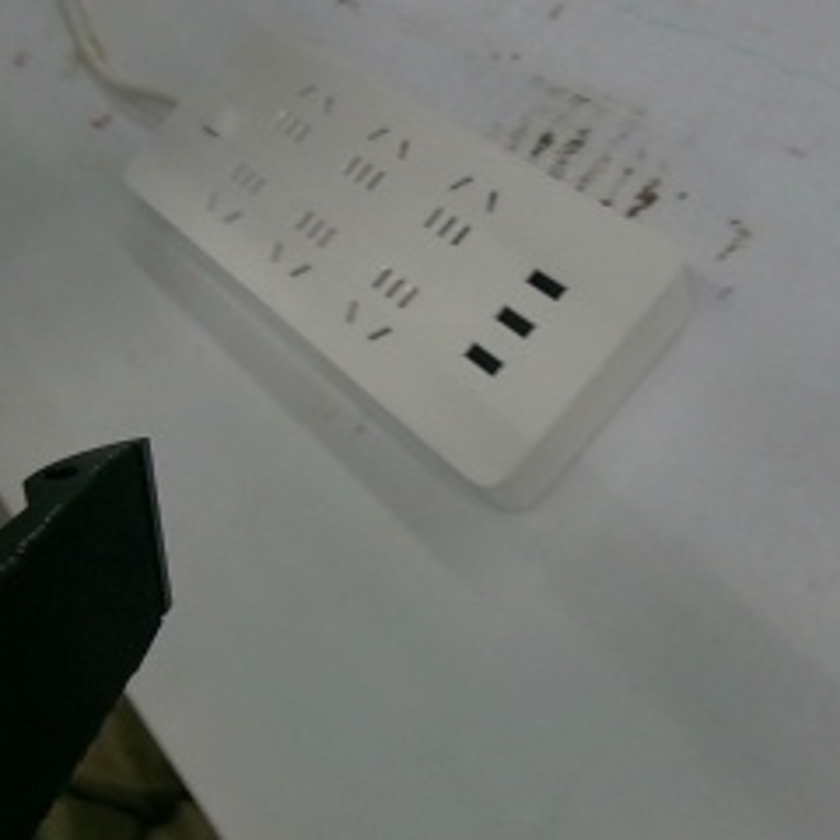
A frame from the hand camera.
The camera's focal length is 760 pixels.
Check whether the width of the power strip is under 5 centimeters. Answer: No.
